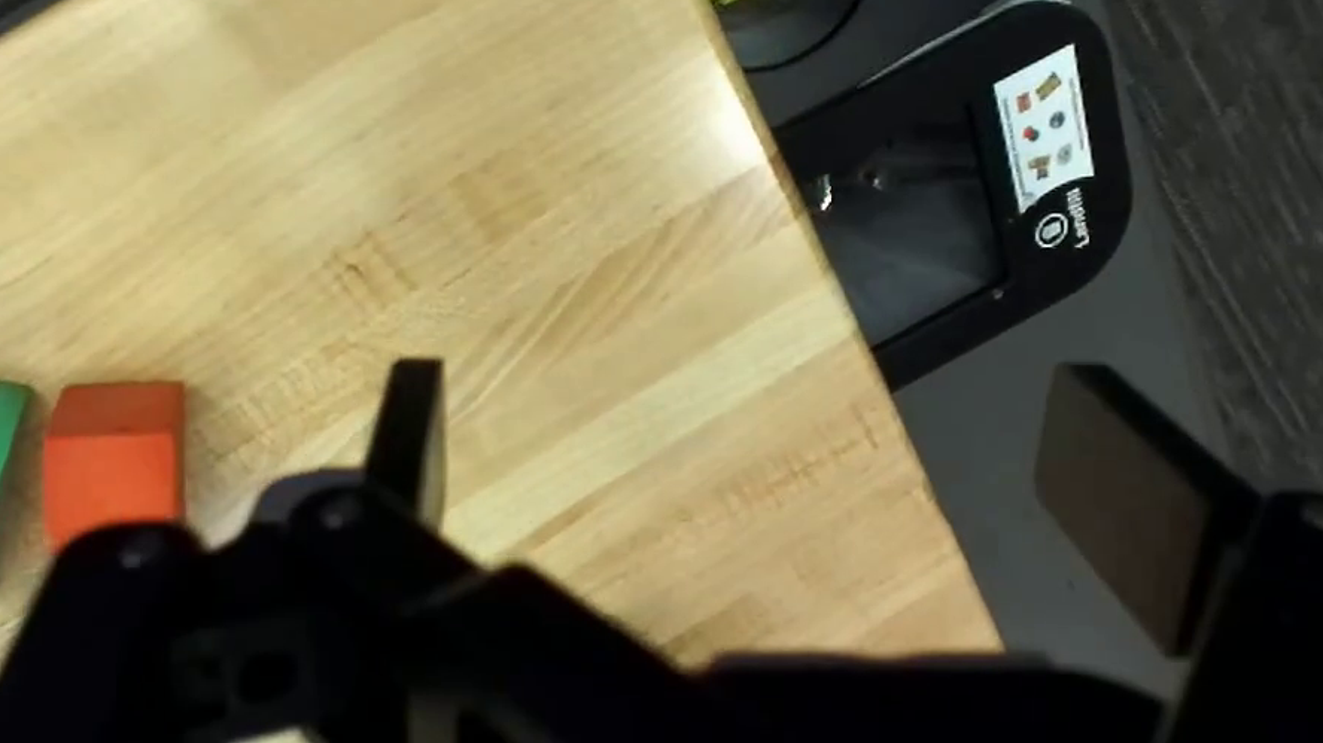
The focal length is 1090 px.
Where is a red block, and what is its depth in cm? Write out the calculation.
Location: (113, 468)
Opposite edges: (42, 467), (182, 467)
Apparent span = 182 - 42 = 140 px
Real span: about 3.8 cm
Distance = focal length * real span / apparent span = 1090 * 3.8 / 140 = 29.6 cm
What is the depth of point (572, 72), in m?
0.349
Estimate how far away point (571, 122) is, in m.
0.355
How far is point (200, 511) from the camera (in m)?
0.371
